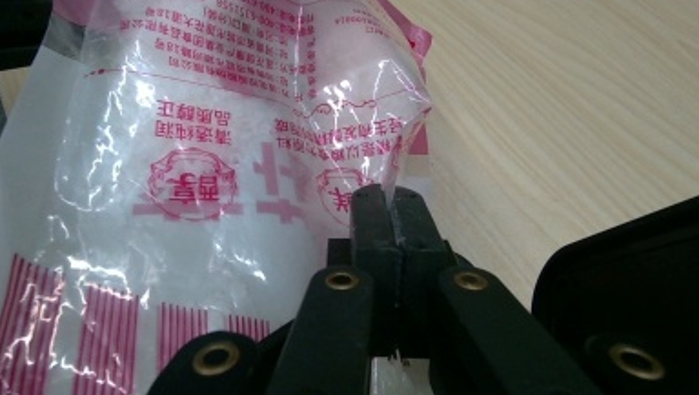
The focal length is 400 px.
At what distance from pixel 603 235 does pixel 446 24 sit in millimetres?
235

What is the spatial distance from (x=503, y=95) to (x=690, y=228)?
0.20 meters

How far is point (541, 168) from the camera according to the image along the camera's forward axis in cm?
24.1

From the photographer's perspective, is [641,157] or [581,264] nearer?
[581,264]

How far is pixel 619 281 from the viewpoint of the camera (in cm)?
9.4

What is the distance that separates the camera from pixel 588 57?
0.898 ft

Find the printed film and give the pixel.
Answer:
(237, 157)

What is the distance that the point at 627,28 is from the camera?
0.28 m

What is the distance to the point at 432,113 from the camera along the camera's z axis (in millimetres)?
259

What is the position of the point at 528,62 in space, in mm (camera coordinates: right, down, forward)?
(125, -94, 273)

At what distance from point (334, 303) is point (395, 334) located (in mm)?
22

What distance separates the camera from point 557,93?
26.2 centimetres

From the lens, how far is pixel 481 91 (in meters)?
0.26

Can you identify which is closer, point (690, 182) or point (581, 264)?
point (581, 264)

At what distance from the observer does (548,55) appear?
27.5 cm

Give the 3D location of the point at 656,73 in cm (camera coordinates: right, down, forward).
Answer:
(20.9, -8.4, 26.7)
